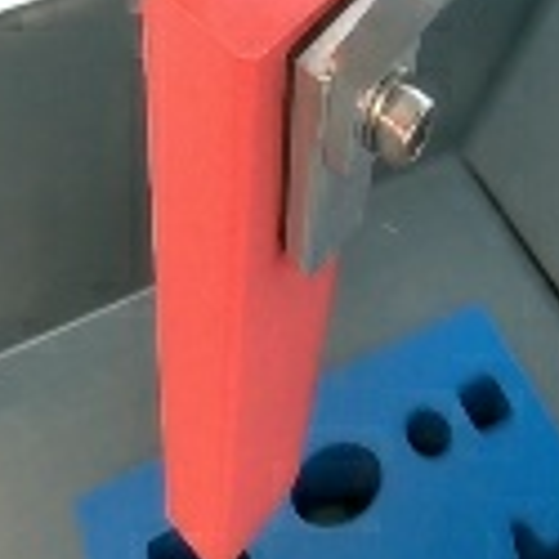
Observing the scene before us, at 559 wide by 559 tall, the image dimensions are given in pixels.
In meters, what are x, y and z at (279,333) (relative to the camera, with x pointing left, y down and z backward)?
(0.000, 0.009, -0.159)

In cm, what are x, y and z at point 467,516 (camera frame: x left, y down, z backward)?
(-8.6, 8.2, -32.6)

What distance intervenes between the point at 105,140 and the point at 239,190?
299 mm

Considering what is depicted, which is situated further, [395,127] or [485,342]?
[485,342]

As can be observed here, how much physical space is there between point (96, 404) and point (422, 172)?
0.261 metres

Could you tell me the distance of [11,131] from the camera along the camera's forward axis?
376mm

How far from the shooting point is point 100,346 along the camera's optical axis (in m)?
0.428

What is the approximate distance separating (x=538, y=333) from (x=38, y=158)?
311mm

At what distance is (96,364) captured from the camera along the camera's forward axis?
0.422 m

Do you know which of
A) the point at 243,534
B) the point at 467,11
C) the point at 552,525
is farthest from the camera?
the point at 467,11

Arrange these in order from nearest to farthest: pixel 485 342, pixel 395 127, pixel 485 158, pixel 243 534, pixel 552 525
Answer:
pixel 395 127 → pixel 243 534 → pixel 552 525 → pixel 485 342 → pixel 485 158

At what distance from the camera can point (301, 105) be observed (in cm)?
11.8

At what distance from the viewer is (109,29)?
0.379 m

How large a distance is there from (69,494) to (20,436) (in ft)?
0.145

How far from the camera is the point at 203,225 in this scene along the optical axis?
0.133 metres

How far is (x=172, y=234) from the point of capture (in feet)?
0.463

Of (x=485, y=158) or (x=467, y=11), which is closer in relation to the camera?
(x=467, y=11)

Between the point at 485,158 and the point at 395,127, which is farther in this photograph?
the point at 485,158

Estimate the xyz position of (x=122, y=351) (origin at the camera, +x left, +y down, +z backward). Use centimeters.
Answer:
(9.7, 3.3, -42.7)

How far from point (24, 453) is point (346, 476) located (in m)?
0.184

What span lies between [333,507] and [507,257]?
0.616 feet

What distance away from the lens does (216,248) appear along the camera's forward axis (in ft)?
0.439

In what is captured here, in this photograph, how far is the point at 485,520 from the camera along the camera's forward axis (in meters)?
0.324
